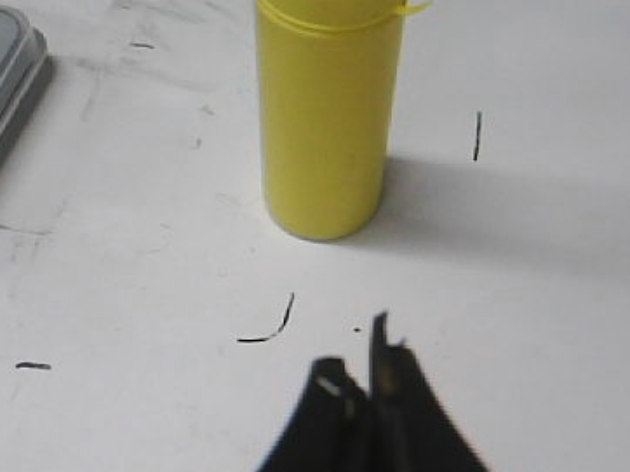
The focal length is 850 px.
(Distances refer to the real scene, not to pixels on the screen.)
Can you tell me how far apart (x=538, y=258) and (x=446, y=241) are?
0.048 metres

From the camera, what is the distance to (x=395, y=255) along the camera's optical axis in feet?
1.438

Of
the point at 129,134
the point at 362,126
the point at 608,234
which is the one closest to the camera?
the point at 362,126

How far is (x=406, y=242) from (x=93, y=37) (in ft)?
0.768

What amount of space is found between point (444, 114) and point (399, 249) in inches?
3.95

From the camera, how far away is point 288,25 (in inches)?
13.01

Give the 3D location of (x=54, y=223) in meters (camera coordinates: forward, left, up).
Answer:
(0.442, 0.132, 0.007)

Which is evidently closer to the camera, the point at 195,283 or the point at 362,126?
the point at 362,126

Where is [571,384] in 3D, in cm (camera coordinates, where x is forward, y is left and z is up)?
(39.8, -11.9, -6.8)

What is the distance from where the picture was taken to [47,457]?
37.6 cm

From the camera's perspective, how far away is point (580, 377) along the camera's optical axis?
1.313 feet

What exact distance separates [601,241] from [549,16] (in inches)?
6.88

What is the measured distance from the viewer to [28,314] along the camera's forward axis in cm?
41.3

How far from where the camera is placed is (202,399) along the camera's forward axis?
392 millimetres

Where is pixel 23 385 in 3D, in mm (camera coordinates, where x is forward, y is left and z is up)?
(393, 129, -66)

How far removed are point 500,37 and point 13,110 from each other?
0.292 metres

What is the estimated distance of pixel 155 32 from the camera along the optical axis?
1.725 ft

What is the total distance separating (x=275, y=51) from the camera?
0.346 metres

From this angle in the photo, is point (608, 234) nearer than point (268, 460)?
No

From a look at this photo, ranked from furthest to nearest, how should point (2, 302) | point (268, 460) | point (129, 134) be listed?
1. point (129, 134)
2. point (2, 302)
3. point (268, 460)

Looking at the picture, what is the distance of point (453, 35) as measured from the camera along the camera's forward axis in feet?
1.746

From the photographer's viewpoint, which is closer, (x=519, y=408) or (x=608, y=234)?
(x=519, y=408)

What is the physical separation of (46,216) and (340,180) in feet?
0.510
